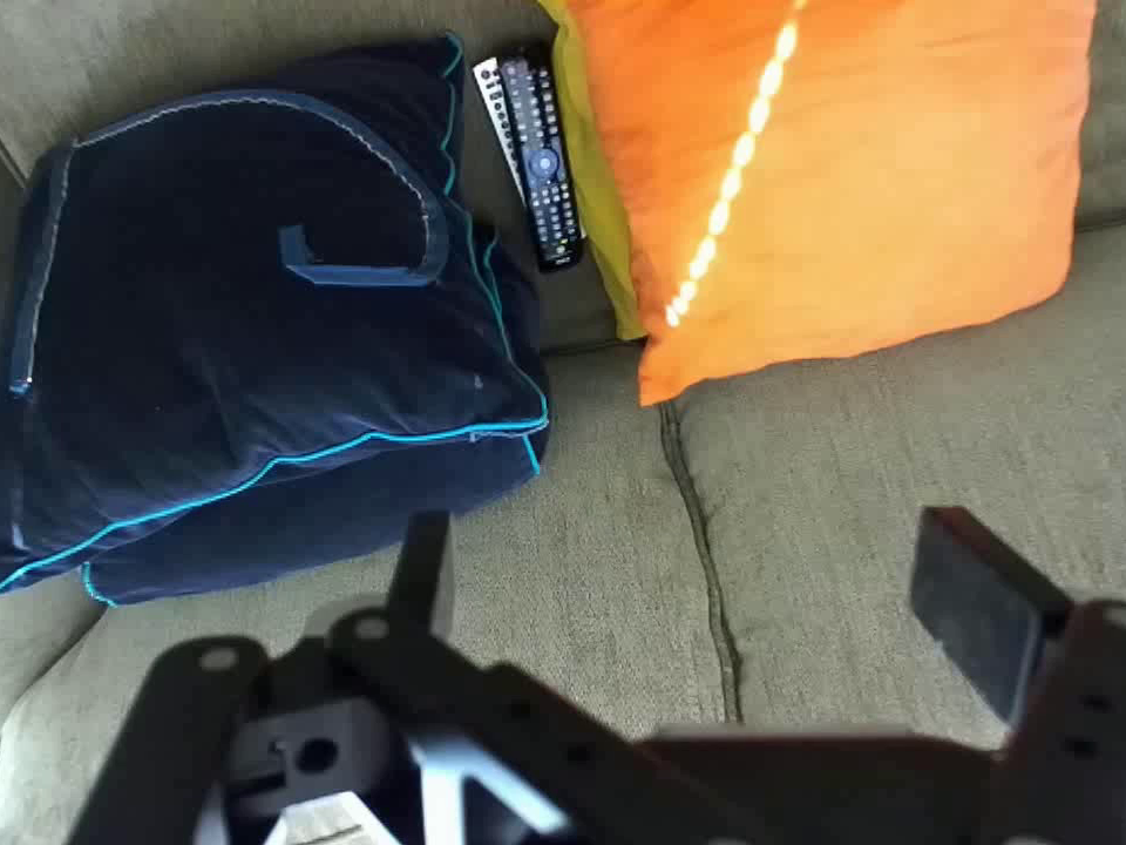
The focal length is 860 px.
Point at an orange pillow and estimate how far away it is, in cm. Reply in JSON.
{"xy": [874, 176], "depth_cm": 63.1}
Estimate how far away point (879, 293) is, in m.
0.697
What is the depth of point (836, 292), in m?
0.693
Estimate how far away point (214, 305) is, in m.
0.573
